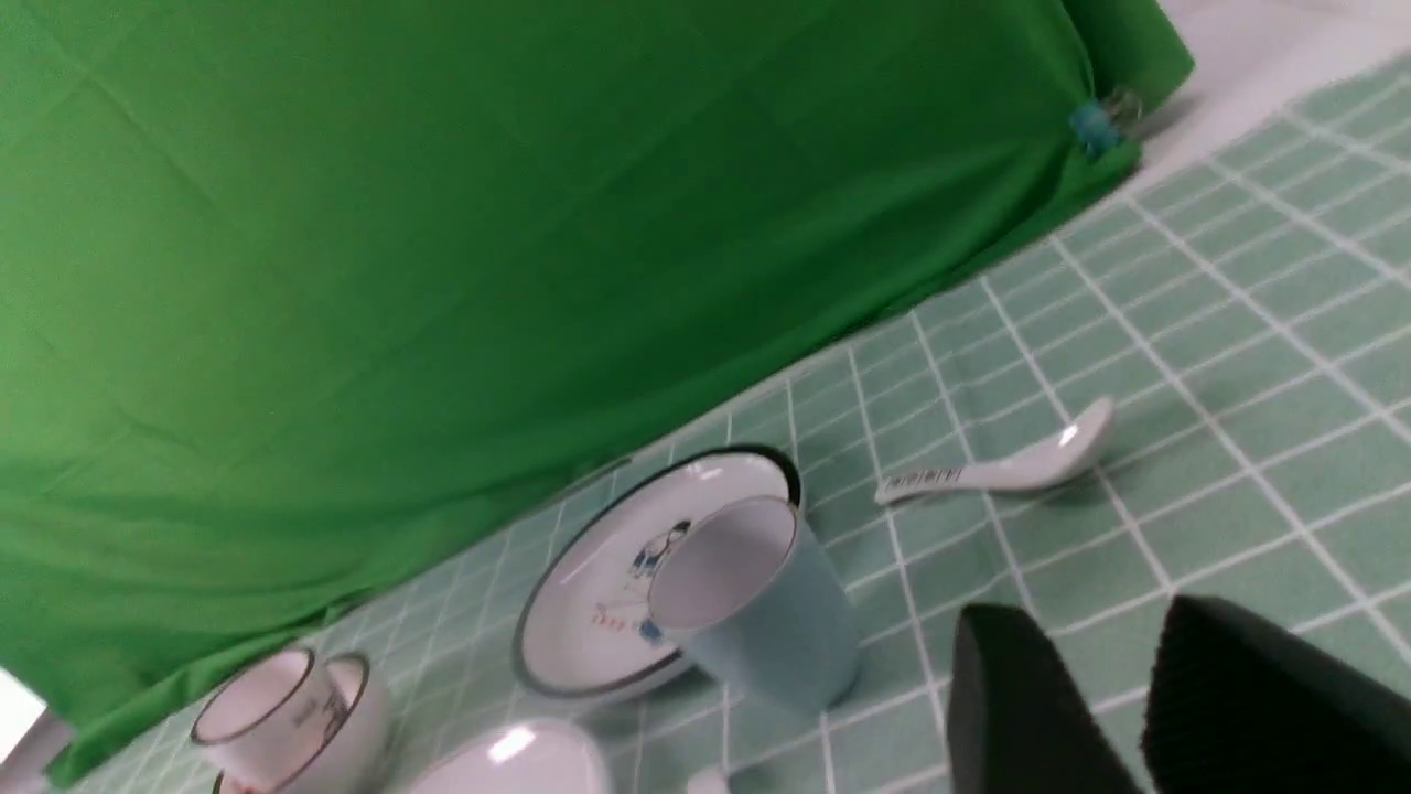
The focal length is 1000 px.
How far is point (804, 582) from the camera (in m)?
0.383
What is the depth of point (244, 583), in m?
0.814
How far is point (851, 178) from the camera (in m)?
0.655
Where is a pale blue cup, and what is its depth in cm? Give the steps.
Position in the image: (756, 646)
Edges: (678, 544), (858, 657)
Size in the image = √((858 − 678)² + (657 − 544)²) = 213 px
Actual size ≈ 8.9 cm
Depth = focal length × actual size / size in the image = 1000 × 8.9 / 213 = 41.8 cm
